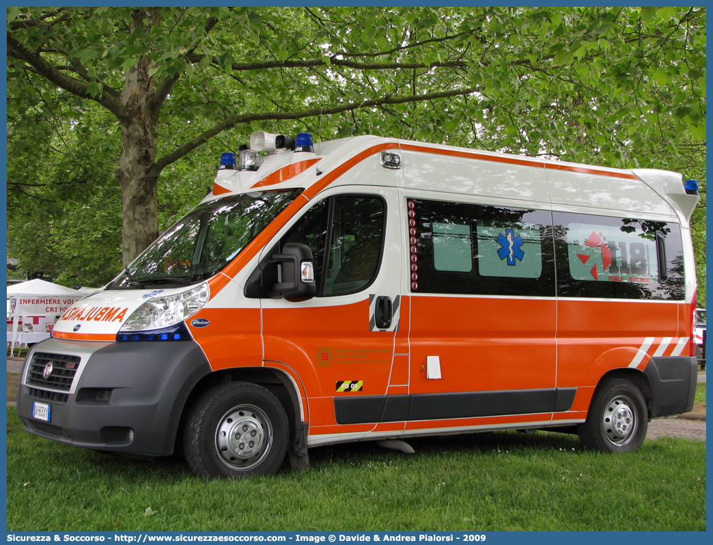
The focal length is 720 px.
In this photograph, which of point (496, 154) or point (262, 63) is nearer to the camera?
point (496, 154)

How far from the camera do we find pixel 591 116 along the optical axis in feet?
38.2

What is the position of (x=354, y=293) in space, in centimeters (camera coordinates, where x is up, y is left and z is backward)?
(-18, 1, -612)

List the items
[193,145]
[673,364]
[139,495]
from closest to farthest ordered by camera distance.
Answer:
[139,495] → [673,364] → [193,145]

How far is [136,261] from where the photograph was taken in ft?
21.5

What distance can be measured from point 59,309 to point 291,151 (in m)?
5.14

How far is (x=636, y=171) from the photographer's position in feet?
26.7

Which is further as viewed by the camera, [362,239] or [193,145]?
[193,145]

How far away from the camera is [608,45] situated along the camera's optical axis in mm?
8250

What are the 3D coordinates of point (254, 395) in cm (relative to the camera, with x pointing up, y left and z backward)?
(-96, 80, -561)

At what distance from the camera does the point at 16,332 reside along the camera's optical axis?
53.8 feet

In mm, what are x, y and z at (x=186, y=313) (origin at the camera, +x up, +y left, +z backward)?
(-308, 1266, -5355)

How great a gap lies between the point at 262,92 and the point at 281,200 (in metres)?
6.56

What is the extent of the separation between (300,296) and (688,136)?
17.3 m

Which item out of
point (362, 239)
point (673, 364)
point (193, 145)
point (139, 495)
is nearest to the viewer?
point (139, 495)

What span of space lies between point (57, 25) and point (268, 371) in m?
6.97

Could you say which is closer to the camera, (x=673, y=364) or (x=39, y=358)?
(x=39, y=358)

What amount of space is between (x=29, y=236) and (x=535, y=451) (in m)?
25.6

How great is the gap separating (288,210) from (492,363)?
2.44 m

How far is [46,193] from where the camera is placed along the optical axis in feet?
45.8

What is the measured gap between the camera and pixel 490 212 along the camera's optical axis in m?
6.98

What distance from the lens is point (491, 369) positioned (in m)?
6.75

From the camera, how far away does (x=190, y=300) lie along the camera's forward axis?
5.41 metres
